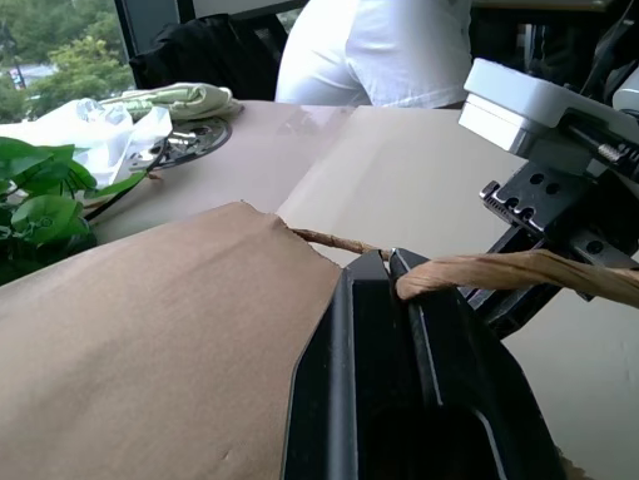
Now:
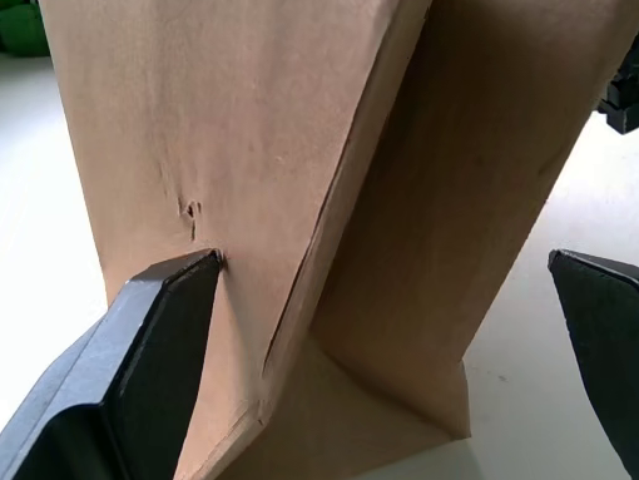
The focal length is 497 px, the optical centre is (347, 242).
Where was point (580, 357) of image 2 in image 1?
on the gripper
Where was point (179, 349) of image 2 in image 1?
on the gripper
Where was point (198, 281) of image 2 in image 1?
on the gripper
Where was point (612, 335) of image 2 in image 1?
on the gripper
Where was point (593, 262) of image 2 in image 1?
on the gripper
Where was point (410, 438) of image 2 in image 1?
out of view
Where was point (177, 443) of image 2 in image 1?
on the gripper
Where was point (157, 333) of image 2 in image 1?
on the gripper
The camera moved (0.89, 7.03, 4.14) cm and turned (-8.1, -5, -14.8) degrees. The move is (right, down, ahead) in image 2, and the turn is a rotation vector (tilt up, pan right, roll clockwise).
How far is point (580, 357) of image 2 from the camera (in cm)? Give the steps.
In image 1: it moves with the camera, so can't triangulate
Depth ≈ 9.3 cm
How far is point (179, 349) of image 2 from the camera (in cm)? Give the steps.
In image 1: it moves with the camera, so can't triangulate
Depth ≈ 7.8 cm
